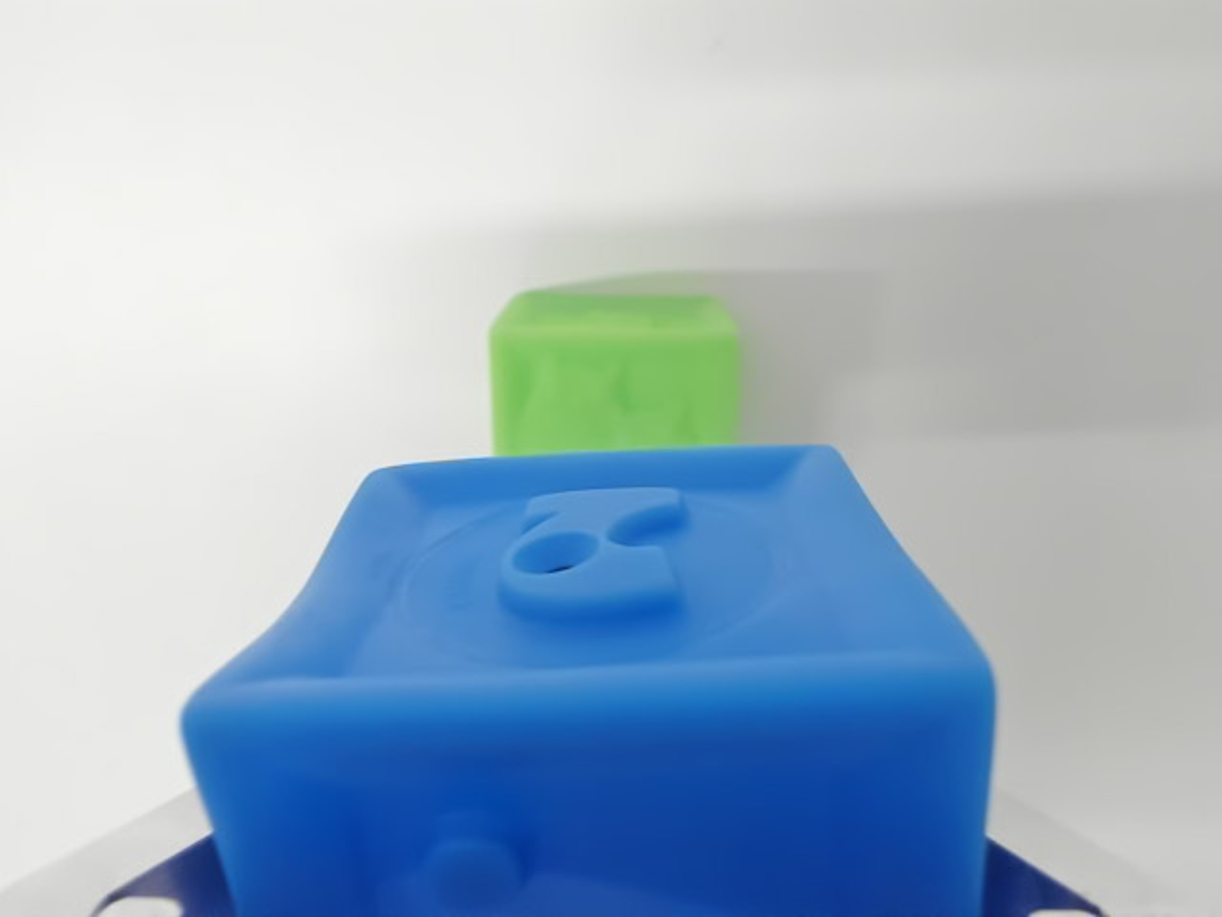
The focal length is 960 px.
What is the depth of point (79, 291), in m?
0.253
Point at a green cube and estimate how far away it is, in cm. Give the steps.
Pixel: (596, 371)
Endpoints: (494, 374), (738, 364)
Apparent size = sqrt((738 - 494)^2 + (374 - 364)^2) = 244 px
Actual size ≈ 5.2 cm
Depth = focal length * actual size / apparent size = 960 * 5.2 / 244 = 20.5 cm
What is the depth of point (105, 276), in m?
0.252
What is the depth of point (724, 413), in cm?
20.7
